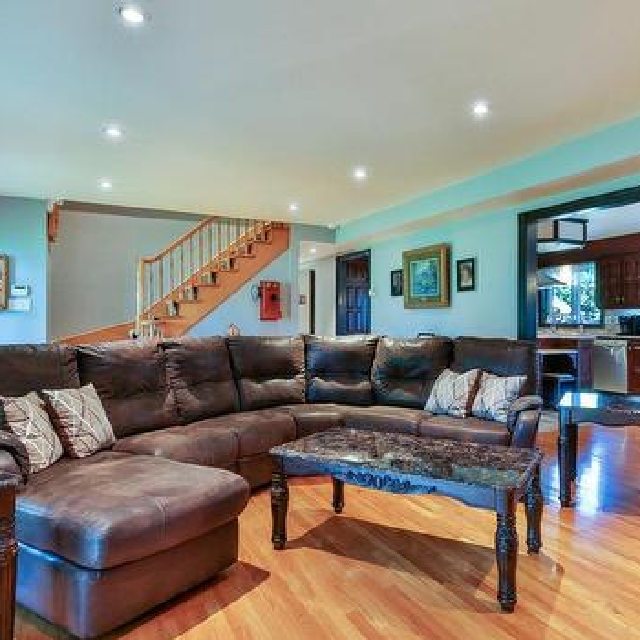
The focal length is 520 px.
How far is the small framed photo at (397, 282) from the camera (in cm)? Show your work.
Edge pixels: (396, 268), (396, 297)
Actual size: about 38.1 cm
Size in the image = 297 - 268 = 29 px
Depth = focal length * actual size / size in the image = 520 * 38.1 / 29 = 683.2 cm
